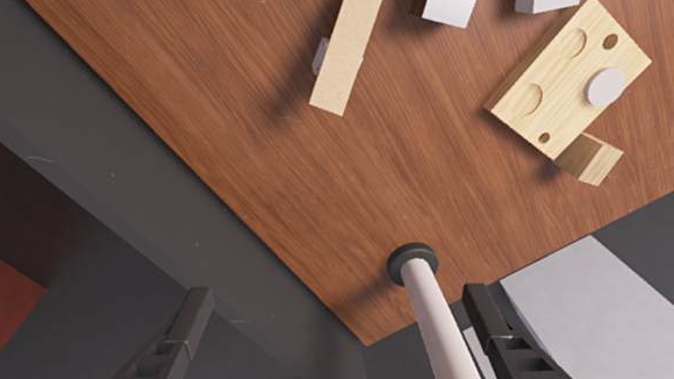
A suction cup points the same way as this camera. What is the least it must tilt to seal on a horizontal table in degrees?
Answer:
32
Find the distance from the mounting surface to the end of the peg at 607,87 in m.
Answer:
0.009
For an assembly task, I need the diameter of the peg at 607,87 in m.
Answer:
0.052
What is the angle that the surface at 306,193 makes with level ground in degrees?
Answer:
0
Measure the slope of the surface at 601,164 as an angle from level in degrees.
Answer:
0
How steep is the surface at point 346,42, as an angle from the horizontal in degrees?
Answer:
20
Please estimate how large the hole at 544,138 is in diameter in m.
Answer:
0.019
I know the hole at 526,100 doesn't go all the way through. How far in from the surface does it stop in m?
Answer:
0.005
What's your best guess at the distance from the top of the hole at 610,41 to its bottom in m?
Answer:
0.017
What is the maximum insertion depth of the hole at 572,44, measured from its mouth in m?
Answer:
0.005
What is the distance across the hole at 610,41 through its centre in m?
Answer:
0.022
